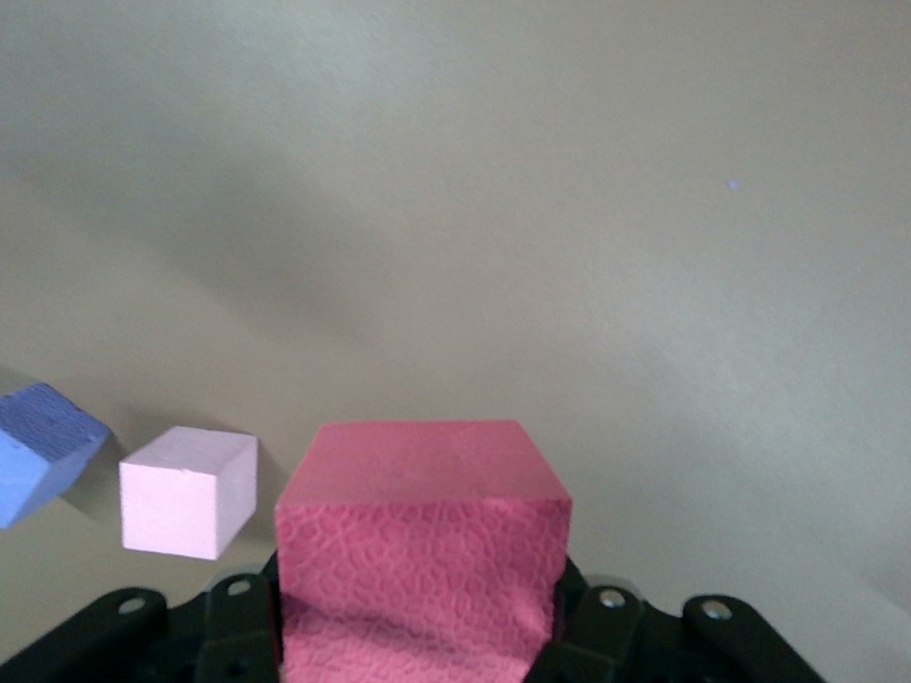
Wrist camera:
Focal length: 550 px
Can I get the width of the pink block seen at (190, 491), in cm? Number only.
9.1
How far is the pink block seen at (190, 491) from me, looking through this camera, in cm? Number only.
33.3
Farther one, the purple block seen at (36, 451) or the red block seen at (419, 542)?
purple block
